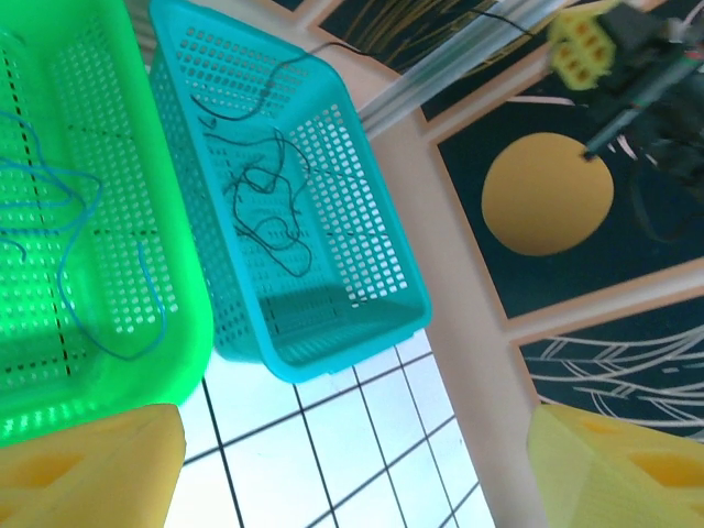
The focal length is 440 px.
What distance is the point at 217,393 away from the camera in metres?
0.39

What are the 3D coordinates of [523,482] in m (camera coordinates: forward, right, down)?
(0.662, 0.266, 0.331)

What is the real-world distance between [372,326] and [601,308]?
0.34 m

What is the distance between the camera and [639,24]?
292 mm

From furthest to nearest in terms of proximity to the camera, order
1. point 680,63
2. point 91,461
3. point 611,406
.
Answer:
point 611,406
point 680,63
point 91,461

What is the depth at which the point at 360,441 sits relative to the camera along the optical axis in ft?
1.62

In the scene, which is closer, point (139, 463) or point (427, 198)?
point (139, 463)

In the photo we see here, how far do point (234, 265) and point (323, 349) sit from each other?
0.410 ft

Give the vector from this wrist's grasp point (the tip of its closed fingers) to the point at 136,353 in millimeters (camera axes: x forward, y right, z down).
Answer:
(209, -150, 27)

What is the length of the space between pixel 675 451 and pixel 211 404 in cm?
36.5

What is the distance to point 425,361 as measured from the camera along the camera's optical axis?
25.75 inches

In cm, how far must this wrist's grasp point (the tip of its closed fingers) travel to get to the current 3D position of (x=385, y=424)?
47.5

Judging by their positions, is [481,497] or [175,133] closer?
[175,133]

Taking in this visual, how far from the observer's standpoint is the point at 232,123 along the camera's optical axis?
525 millimetres

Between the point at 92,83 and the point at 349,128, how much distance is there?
0.29 meters

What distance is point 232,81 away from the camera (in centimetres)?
48.9

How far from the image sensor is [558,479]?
0.08 m

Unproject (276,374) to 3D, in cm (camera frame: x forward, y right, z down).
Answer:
(31.1, -5.2, 7.7)

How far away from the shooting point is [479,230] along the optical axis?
691 mm

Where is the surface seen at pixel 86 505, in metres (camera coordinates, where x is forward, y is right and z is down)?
(0.063, -0.039, 0.035)

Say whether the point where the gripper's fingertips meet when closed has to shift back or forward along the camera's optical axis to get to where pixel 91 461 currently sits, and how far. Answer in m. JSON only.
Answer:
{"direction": "back", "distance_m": 0.026}

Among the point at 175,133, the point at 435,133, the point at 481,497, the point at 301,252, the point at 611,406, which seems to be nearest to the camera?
the point at 175,133

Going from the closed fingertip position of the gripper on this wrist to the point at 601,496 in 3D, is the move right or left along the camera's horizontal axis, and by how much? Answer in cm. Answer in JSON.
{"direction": "right", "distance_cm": 3.9}

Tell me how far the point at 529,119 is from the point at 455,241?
0.21 m

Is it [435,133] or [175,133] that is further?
[435,133]

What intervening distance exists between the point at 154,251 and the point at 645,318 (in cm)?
58.7

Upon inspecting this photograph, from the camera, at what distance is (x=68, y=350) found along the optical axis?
309 mm
